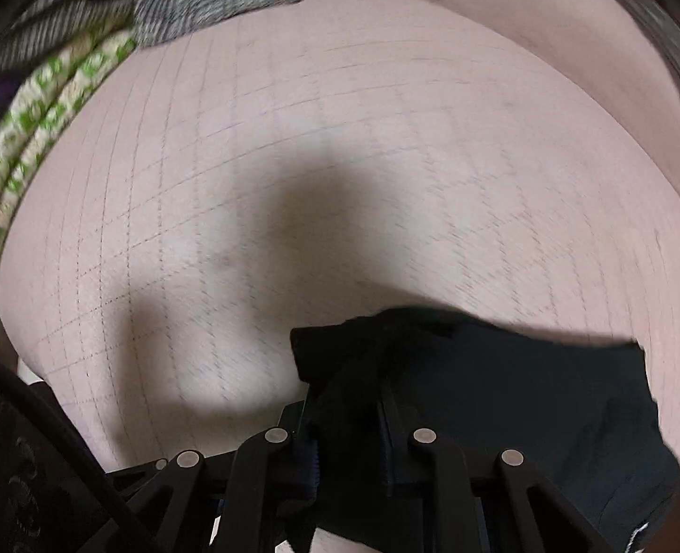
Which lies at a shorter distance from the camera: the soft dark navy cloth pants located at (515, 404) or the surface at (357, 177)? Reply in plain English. The soft dark navy cloth pants located at (515, 404) is in front.
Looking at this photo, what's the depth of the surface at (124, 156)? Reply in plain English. I'd say 19.4 centimetres.
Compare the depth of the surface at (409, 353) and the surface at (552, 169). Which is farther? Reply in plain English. The surface at (552, 169) is farther.
